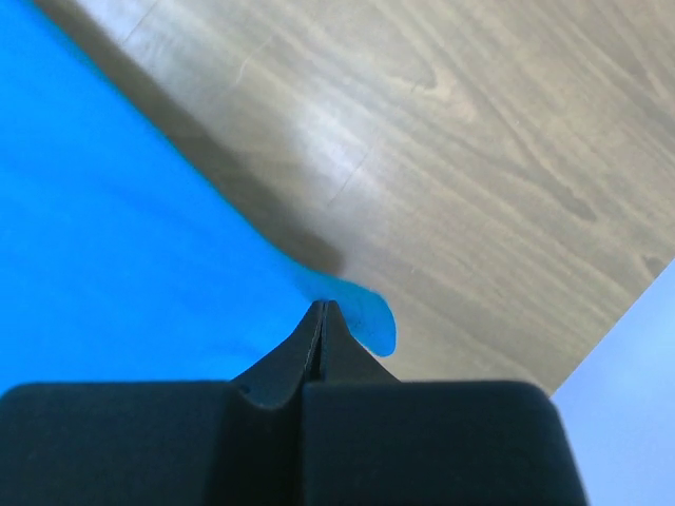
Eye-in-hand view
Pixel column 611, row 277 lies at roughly 278 millimetres from the camera.
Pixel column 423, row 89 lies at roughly 218 millimetres from the camera.
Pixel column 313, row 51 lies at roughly 202 millimetres from the camera.
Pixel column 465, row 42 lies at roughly 214 millimetres from the camera.
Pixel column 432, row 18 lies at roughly 207 millimetres from the camera.
